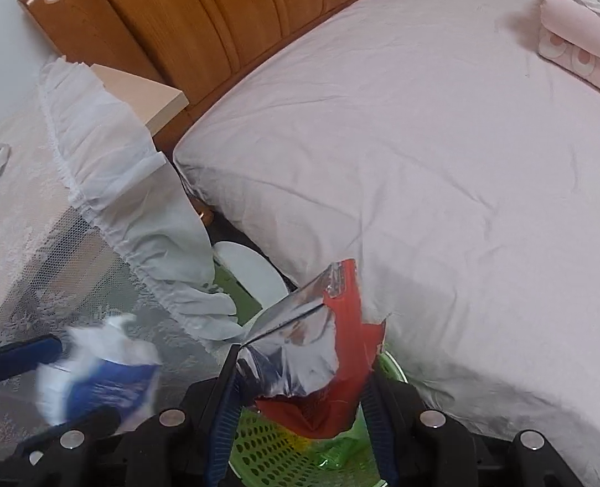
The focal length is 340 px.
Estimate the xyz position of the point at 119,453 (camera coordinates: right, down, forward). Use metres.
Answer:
(-0.045, 0.050, 0.063)

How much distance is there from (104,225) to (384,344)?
16.75 inches

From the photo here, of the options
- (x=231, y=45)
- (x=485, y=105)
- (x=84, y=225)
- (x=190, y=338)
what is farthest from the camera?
(x=231, y=45)

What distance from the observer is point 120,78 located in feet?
1.12

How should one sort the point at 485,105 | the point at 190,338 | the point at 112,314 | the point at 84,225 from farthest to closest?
the point at 485,105, the point at 190,338, the point at 112,314, the point at 84,225

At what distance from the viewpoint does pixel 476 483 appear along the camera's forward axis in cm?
4.9

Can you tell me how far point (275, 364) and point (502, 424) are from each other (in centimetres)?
53.0

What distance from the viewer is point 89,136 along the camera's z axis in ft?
0.91

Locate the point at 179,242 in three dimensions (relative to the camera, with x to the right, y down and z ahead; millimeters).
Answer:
(-123, -2, 334)

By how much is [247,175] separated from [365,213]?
0.24 meters

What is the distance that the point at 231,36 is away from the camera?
0.69 meters

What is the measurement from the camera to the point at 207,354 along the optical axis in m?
0.45

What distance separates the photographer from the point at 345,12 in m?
0.88

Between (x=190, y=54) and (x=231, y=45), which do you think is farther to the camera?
(x=231, y=45)

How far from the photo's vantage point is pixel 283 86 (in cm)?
73.6

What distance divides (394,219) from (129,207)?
1.293 feet

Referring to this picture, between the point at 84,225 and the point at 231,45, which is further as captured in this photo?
the point at 231,45

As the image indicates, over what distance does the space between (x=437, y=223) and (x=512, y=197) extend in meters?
0.16

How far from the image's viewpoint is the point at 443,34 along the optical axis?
2.494 ft

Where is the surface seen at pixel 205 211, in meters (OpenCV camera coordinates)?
(-0.195, -0.068, 0.685)

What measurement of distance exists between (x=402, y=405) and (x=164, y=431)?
0.06 m

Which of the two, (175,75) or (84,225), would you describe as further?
(175,75)

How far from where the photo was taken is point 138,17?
1.691ft
